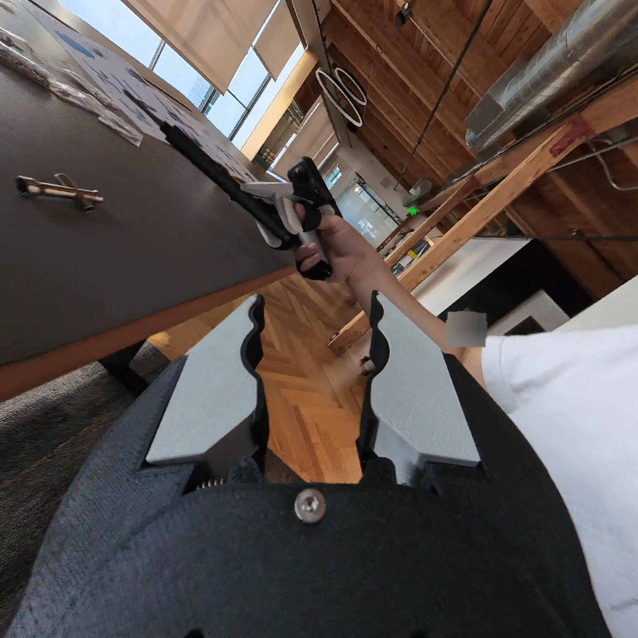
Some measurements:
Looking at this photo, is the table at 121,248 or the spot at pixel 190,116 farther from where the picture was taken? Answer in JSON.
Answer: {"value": "spot at pixel 190,116"}
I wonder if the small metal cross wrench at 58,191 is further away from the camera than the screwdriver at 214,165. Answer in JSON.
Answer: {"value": false}
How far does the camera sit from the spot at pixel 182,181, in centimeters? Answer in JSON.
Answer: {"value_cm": 34.6}
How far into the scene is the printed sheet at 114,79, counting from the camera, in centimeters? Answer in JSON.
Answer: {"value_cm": 43.7}
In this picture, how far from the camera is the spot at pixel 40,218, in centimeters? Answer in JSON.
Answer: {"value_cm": 15.3}
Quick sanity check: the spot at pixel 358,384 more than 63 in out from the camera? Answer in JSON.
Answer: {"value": true}
